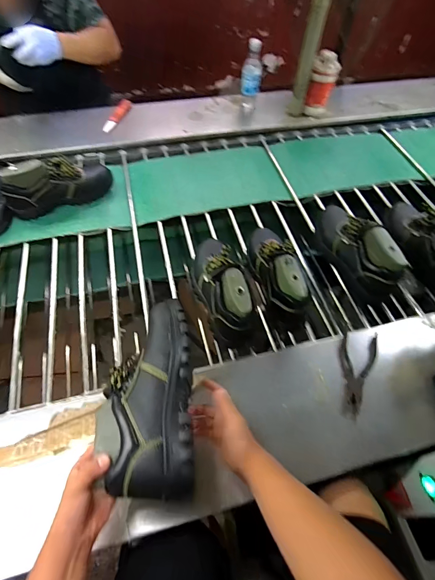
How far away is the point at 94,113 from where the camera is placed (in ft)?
4.557

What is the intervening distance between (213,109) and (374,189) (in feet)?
2.293

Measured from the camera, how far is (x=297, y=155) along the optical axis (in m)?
1.246

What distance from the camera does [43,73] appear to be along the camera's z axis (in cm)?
141.0

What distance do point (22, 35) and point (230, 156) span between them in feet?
2.555

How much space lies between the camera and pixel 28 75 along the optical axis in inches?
54.86

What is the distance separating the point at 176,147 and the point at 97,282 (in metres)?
0.585

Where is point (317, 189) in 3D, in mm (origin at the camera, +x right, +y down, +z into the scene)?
(342, -342, 1147)

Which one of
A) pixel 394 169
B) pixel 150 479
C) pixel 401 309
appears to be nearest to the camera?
pixel 150 479

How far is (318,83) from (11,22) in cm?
116.8

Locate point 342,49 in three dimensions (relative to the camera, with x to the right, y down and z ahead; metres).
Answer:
(0.598, -1.153, 1.608)

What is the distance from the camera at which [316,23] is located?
42.08 inches

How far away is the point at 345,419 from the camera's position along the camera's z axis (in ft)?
2.092

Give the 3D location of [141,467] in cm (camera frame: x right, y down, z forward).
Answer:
(-9.6, 22.3, 42.2)

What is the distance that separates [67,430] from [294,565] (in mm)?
422

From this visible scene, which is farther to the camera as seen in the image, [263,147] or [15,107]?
[15,107]

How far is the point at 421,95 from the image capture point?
4.971 feet

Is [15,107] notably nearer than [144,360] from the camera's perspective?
No

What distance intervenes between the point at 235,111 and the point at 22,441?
1315mm

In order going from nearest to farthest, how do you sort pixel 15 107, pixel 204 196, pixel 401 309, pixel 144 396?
pixel 144 396
pixel 401 309
pixel 204 196
pixel 15 107

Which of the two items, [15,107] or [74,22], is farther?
[15,107]

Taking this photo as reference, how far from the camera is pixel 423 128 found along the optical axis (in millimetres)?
1401

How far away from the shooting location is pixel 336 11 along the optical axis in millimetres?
1524
